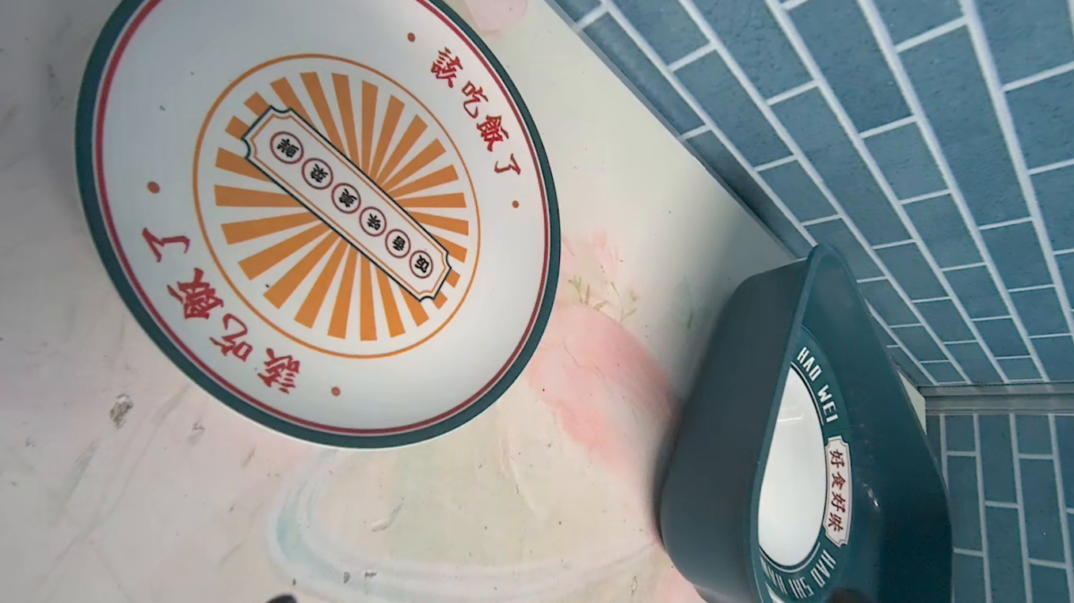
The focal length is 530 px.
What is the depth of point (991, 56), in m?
0.32
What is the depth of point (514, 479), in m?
0.26
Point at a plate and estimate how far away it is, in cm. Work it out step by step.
Pixel: (321, 192)
Endpoints: (160, 347), (474, 34)
Apparent size = √((474 - 160)² + (347 - 34)²) = 443 px
Actual size ≈ 17.6 cm
Depth = focal length × actual size / apparent size = 530 × 17.6 / 443 = 21.1 cm
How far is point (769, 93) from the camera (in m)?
0.38
